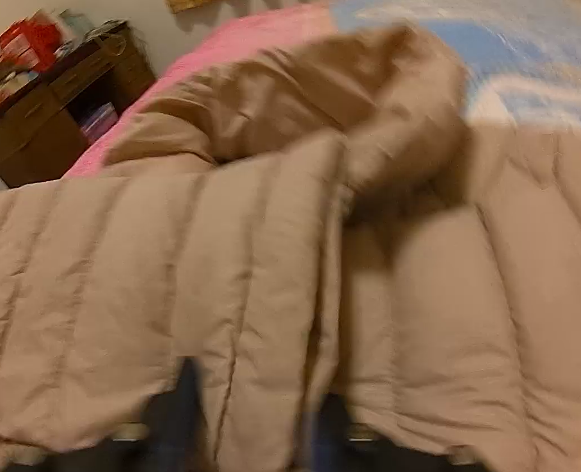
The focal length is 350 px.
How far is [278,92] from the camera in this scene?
0.219 metres

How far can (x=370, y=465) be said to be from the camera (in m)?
0.067

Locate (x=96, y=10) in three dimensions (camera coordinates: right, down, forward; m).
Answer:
(-1.105, -1.451, 1.498)

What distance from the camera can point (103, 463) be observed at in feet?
0.185

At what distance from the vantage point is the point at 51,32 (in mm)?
1400

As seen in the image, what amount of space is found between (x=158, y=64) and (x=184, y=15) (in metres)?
0.384

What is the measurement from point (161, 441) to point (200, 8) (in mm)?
2044

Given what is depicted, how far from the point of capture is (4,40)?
1132 millimetres

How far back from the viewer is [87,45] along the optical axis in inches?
56.16

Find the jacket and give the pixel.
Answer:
(127,284)

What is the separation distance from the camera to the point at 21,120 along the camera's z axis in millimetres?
1034

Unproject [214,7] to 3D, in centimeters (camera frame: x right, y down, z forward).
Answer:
(-36.3, -128.9, 153.7)

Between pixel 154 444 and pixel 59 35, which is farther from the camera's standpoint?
pixel 59 35

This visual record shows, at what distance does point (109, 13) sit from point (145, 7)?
25.2 cm

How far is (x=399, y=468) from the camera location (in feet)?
0.207

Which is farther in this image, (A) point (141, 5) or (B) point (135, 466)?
(A) point (141, 5)

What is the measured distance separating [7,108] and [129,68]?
943 mm
